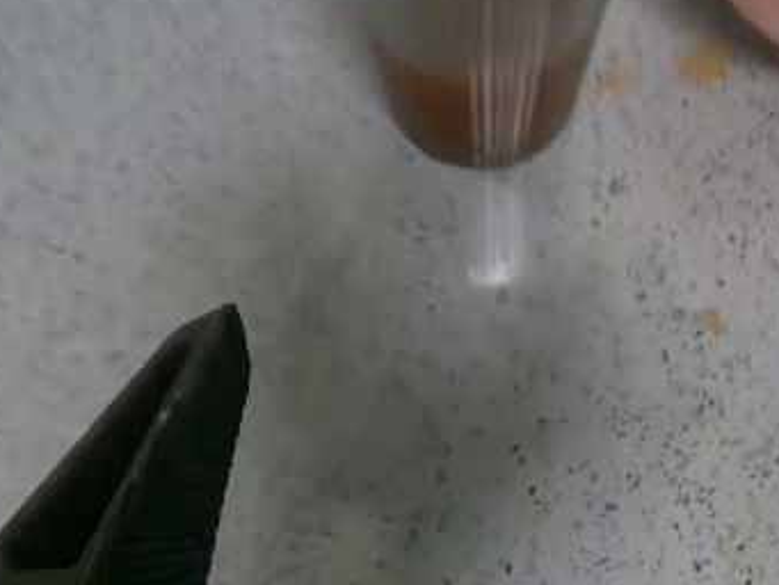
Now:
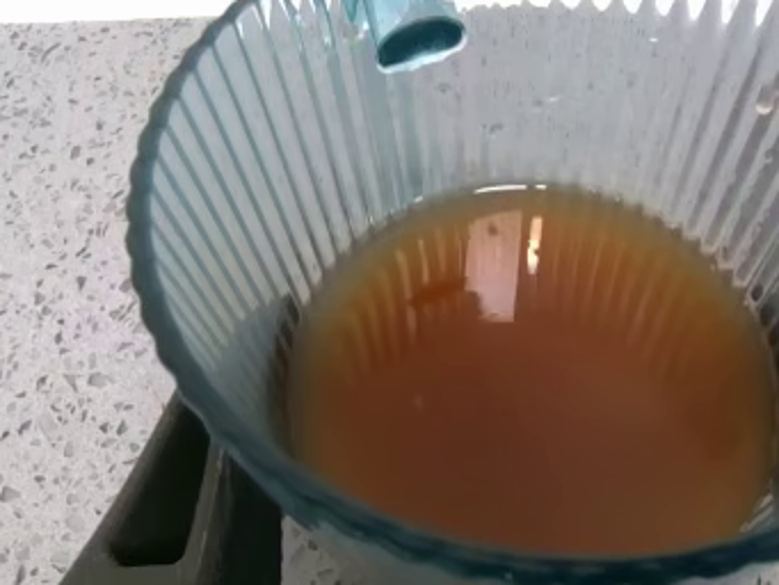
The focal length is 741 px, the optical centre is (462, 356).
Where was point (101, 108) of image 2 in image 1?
out of view
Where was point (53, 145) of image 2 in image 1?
out of view
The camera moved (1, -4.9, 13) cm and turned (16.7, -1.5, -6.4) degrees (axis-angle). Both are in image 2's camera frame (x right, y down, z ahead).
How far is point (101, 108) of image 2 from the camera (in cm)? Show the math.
Match in image 1: out of view, so can't triangulate
Depth by eye ~ 23.6 cm
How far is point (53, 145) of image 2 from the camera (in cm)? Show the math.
Match in image 1: out of view, so can't triangulate
Depth by eye ~ 22.8 cm
